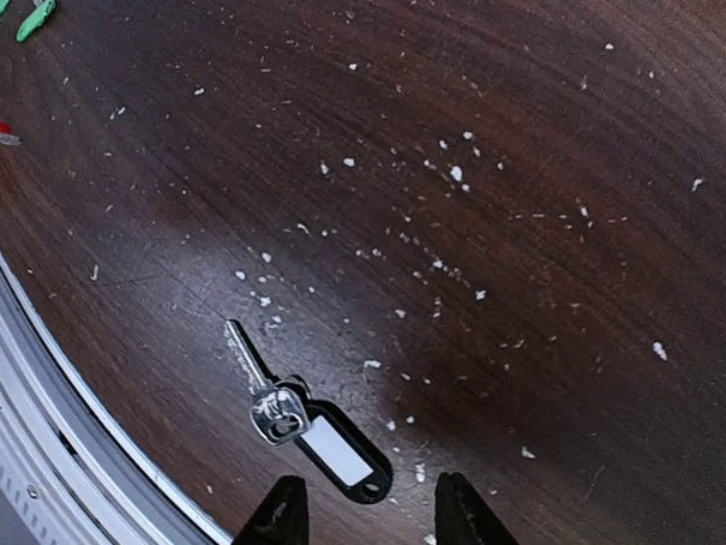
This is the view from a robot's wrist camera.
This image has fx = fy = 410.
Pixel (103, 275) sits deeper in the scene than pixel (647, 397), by 4.6 centimeters.
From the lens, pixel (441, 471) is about 13.9 centimeters away.
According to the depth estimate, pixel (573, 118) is 13.4 centimeters from the camera.
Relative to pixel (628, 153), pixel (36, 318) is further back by 5.3 centimeters.
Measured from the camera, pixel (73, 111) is 18.2 centimeters away.
